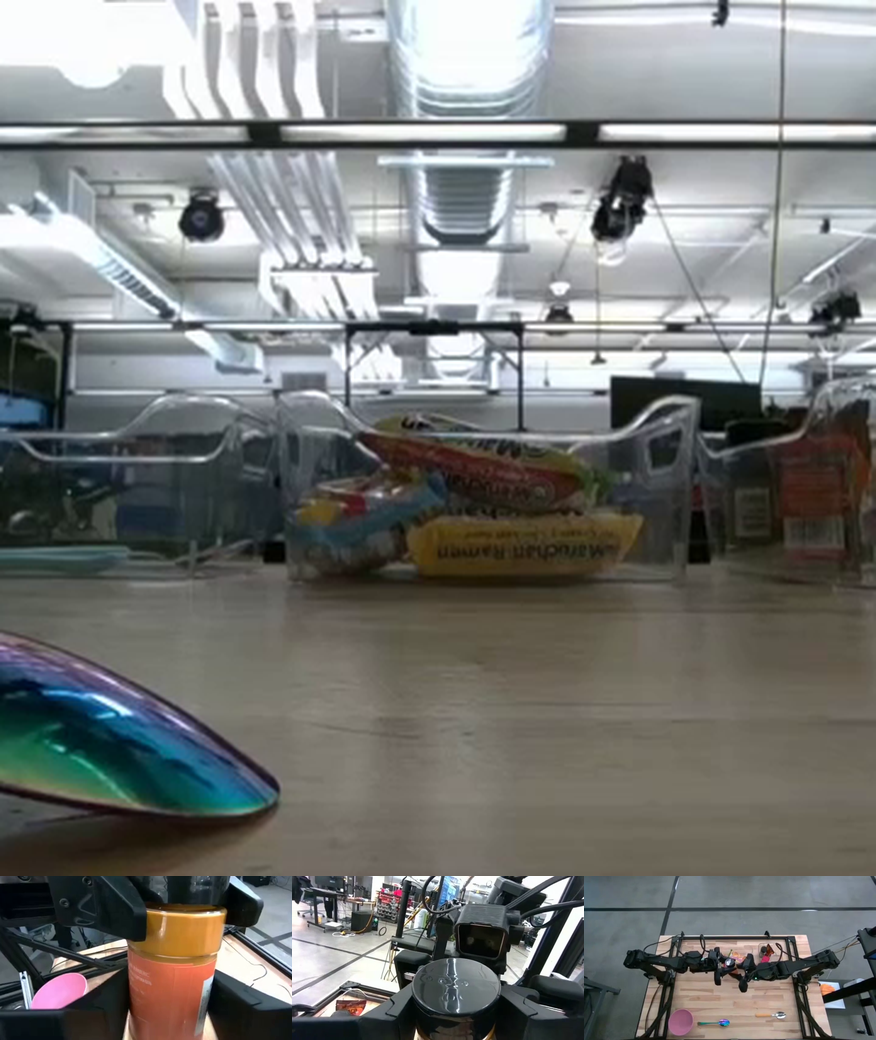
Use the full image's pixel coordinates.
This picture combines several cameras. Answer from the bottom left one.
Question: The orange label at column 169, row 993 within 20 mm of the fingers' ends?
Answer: no

